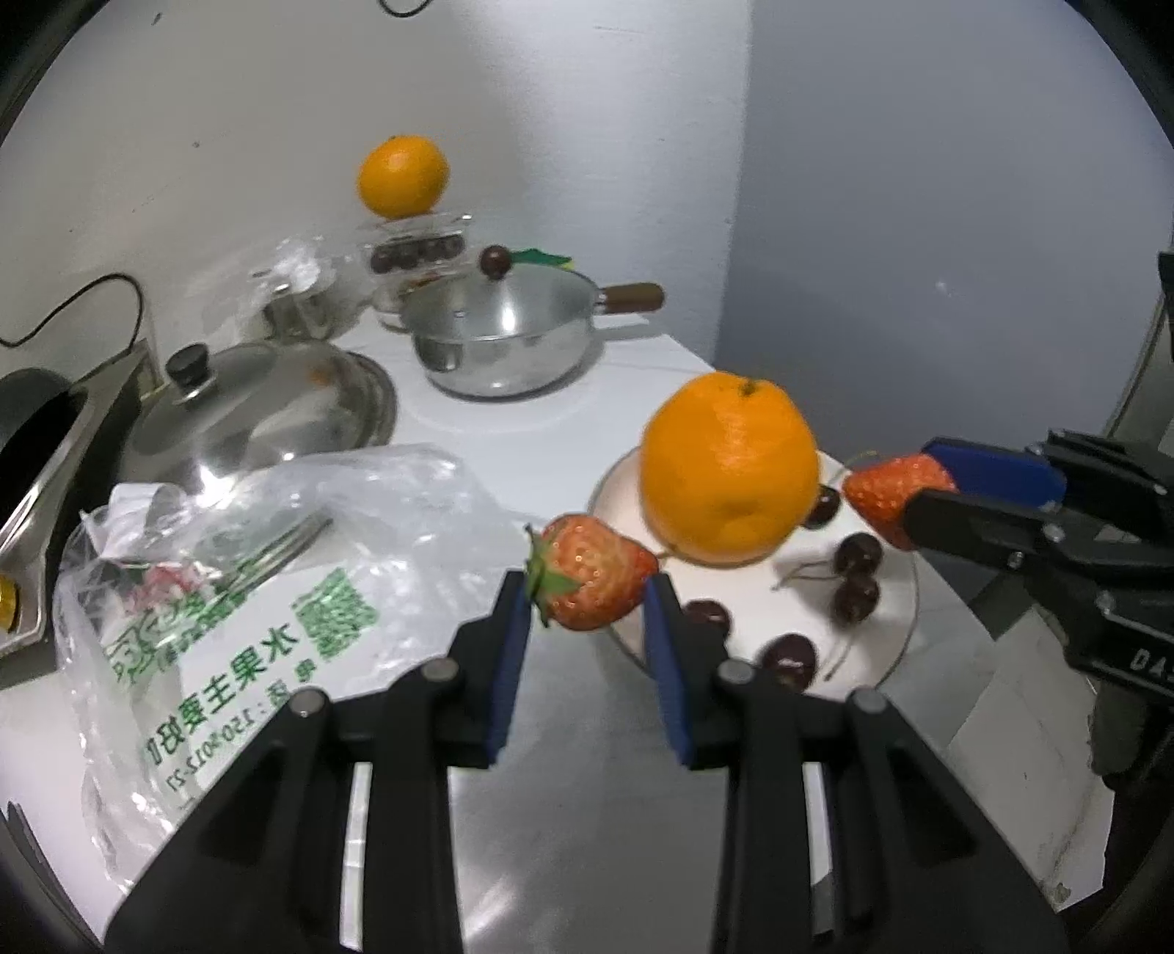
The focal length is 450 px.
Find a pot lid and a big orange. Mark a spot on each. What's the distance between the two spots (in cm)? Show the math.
Pot lid: at (254, 405), depth ≈ 26.1 cm
Big orange: at (727, 452), depth ≈ 18.5 cm
Gap in the image plane ≈ 30.3 cm
Depth gap = 26.1 - 18.5 = 7.6 cm
Total distance = sqrt(gap in the image plane^2 + depth gap^2) = sqrt(30.3^2 + 7.6^2) = 31.2 cm
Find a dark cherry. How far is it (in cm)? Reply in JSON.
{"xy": [789, 657], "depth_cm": 16.9}
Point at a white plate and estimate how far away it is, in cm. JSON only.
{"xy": [764, 614], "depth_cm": 21.1}
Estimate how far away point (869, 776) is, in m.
0.046
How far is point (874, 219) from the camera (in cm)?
31.5
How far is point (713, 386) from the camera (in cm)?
20.2
